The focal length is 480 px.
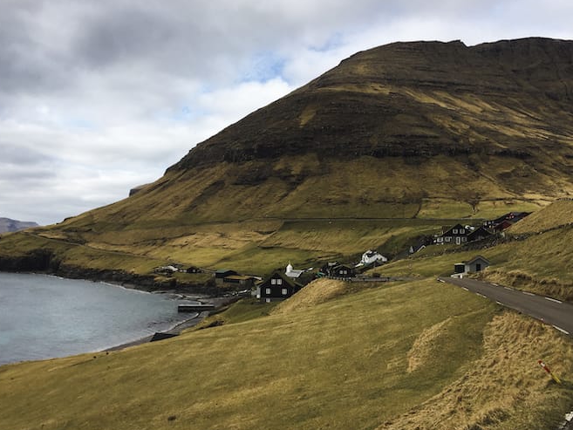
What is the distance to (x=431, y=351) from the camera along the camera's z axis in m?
29.9

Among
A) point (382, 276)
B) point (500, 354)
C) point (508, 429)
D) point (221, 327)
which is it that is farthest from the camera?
point (382, 276)

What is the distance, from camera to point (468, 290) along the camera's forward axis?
1820 inches

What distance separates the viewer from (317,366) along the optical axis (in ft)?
108

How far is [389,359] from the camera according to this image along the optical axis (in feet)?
102

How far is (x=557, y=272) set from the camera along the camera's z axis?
158 feet

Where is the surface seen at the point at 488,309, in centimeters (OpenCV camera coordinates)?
(1538, 722, 3707)

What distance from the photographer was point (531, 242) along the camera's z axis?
7113cm

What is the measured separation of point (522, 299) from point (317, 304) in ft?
87.8

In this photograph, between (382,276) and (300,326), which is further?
(382,276)

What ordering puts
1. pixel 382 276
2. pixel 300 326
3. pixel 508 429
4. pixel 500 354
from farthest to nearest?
1. pixel 382 276
2. pixel 300 326
3. pixel 500 354
4. pixel 508 429

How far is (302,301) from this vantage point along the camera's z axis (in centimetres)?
7331

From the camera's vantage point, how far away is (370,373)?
29.5 metres

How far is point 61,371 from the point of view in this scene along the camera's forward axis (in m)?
49.8

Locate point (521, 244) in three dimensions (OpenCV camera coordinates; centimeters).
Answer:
(3569, 463, 7469)

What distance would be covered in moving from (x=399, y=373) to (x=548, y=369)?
25.7 feet

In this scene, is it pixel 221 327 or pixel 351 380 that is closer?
pixel 351 380

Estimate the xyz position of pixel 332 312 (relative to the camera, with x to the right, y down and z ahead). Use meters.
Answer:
(4.73, 10.11, 49.38)

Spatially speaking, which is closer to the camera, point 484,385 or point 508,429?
point 508,429

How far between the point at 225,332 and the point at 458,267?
124ft

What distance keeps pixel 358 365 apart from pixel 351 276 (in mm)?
48426

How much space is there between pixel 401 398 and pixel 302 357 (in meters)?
12.5

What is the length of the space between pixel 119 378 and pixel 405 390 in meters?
26.1
